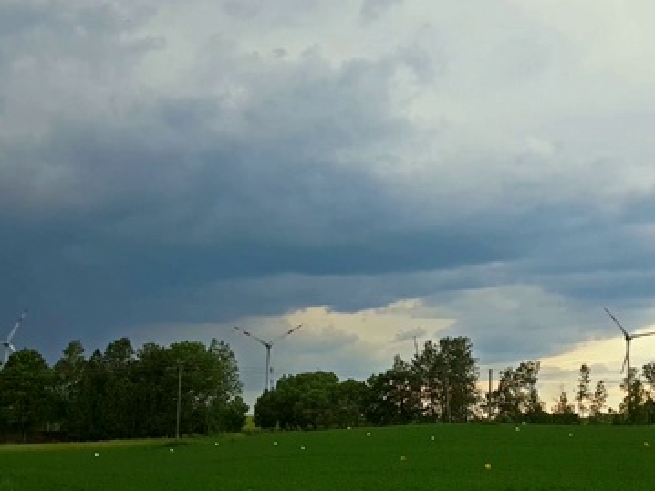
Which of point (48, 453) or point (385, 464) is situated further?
point (48, 453)

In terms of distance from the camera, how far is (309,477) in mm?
35814

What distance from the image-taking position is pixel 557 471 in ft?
109

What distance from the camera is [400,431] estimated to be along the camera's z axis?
232 ft

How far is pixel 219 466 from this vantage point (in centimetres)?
4477

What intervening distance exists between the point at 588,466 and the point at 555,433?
26.5 metres

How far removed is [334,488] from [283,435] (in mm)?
47947

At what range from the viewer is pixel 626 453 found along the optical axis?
40.4m

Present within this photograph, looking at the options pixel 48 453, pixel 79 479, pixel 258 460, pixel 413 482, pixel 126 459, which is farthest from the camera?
pixel 48 453

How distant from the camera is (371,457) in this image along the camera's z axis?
4500cm

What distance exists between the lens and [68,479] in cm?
3901

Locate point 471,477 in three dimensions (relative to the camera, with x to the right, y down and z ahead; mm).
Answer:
(4957, 8000, 32787)

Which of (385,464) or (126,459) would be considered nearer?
(385,464)

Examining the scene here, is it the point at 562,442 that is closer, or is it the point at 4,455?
the point at 562,442

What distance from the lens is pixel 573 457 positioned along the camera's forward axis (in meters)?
39.7

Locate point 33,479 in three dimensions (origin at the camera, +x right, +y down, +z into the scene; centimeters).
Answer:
(-1148, 920, 3904)

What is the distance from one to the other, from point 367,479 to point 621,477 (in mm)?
8853

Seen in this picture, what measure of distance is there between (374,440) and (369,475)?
2509 centimetres

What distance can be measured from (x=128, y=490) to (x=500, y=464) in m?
14.2

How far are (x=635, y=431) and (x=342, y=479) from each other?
1278 inches

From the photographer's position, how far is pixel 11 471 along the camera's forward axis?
142 feet

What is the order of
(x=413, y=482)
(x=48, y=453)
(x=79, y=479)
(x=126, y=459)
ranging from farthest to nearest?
(x=48, y=453)
(x=126, y=459)
(x=79, y=479)
(x=413, y=482)

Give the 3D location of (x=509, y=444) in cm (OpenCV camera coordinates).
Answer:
(978, 1070, 5093)
